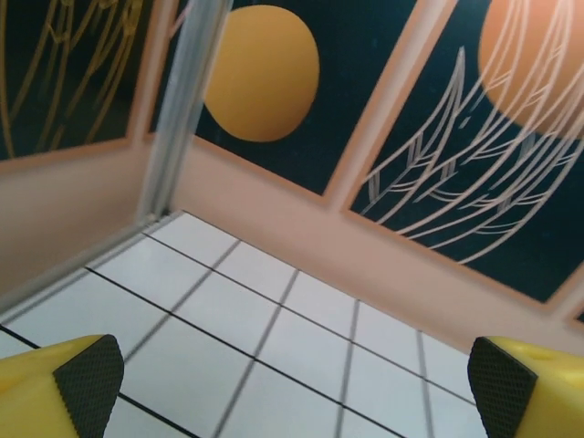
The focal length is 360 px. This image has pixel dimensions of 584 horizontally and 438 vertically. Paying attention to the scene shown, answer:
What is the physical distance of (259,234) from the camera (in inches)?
22.35

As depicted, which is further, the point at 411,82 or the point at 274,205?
the point at 274,205

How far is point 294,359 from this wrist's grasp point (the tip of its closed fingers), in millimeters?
320

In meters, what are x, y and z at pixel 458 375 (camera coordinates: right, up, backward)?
(0.224, -0.205, -0.476)

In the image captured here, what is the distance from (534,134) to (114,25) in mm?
489

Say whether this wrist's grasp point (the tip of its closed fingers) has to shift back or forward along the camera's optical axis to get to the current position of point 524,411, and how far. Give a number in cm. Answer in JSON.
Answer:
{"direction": "back", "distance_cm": 2.1}

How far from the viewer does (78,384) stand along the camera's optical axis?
7.7 centimetres

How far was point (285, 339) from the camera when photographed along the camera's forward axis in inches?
16.20

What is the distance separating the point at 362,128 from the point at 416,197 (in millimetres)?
121

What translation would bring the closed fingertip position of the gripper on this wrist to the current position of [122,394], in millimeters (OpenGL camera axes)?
(-137, -106, -195)

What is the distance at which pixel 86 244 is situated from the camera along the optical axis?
1.396 feet

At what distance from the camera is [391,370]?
1.429 ft

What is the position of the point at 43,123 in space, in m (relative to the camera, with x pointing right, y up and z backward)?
(-0.224, 0.089, -0.325)

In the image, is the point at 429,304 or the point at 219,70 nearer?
the point at 219,70

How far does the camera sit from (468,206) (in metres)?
0.486

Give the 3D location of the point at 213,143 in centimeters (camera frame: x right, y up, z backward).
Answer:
(-11.5, 11.6, -54.2)

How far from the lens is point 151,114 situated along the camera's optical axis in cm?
47.6

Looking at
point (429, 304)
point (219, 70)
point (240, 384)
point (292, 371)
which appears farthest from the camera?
point (429, 304)

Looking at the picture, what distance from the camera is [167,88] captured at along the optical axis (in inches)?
19.03

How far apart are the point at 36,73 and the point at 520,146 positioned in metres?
0.522

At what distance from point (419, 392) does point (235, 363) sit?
22.3 centimetres

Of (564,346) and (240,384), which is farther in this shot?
(564,346)

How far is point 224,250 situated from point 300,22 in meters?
0.321

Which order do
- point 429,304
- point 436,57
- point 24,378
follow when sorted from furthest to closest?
1. point 429,304
2. point 436,57
3. point 24,378

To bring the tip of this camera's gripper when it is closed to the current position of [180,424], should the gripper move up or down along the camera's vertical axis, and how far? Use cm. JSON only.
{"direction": "down", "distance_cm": 12.8}

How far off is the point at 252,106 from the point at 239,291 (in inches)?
10.16

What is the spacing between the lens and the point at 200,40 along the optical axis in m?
0.469
